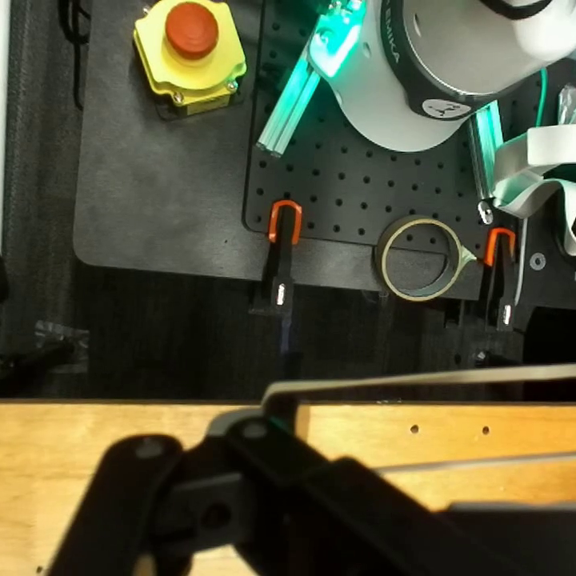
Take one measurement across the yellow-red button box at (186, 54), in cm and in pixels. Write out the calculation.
Real size ≈ 8.2 cm
Endpoints: (143, 68), (238, 38)
Apparent size = √((238 - 143)² + (68 - 38)²) = 100 px
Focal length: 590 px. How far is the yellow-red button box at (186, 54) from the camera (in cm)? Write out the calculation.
Depth = focal length × real size / apparent size = 590 × 8.2 / 100 = 48.4 cm
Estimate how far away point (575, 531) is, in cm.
9.1
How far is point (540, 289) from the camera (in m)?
0.629
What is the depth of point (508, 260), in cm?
60.5
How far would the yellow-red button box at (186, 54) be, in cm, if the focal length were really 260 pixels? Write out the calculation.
Depth = focal length × real size / apparent size = 260 × 8.2 / 100 = 21.3 cm
